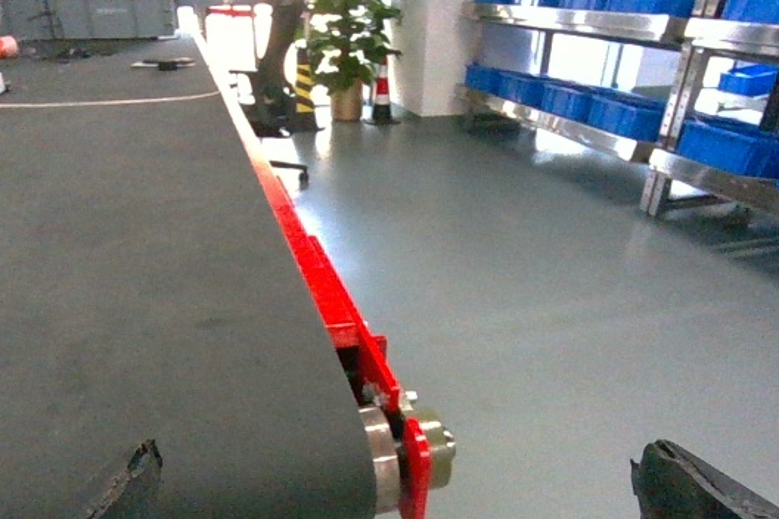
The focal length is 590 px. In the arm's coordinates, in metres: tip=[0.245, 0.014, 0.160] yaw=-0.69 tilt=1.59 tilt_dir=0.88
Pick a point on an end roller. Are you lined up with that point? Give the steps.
End roller: at (387, 463)
Going straight down, the gripper lands: below the image
Error right in the image ~ 0.024 m
Error up in the image ~ 0.258 m
Image right, in the arm's axes = (cos(yaw), sin(yaw)) = (cos(-0.69), sin(-0.69)) = (0.771, -0.637)
Image up, in the arm's axes = (-sin(yaw), cos(yaw)) = (0.637, 0.771)
Move = error right * image right + error up * image up = 0.024 * (0.771, -0.637) + 0.258 * (0.637, 0.771) = (0.183, 0.184) m
Target = tip + move = (0.245, 0.014) + (0.183, 0.184) = (0.428, 0.198) m
Length of the move = sqrt(0.183**2 + 0.184**2) = 0.260 m
Lined up (within 0.02 m)? 0.260 >= 0.02, so no
